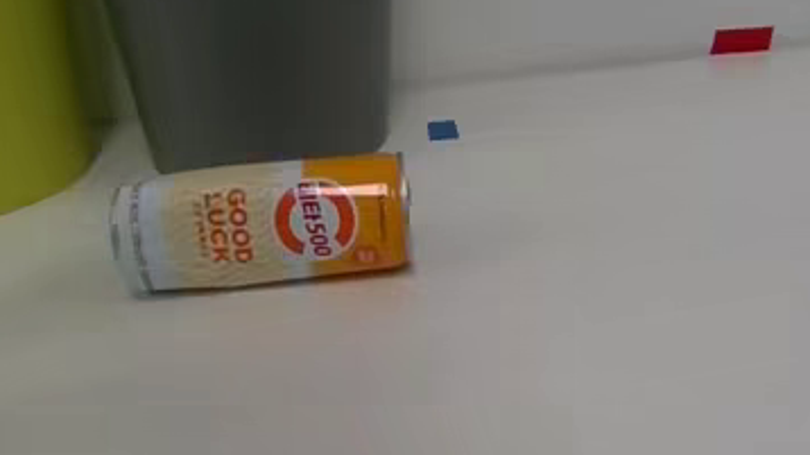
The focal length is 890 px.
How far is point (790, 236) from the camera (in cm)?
40.2
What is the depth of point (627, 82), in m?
0.632
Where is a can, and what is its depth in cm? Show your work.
Location: (218, 227)
Opposite edges: (112, 236), (408, 211)
Size in pixels = √((408 - 112)² + (236 - 211)²) = 297 px
Real size ≈ 13.1 cm
Depth = focal length · real size / size in pixels = 890 · 13.1 / 297 = 39.3 cm
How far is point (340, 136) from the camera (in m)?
0.537
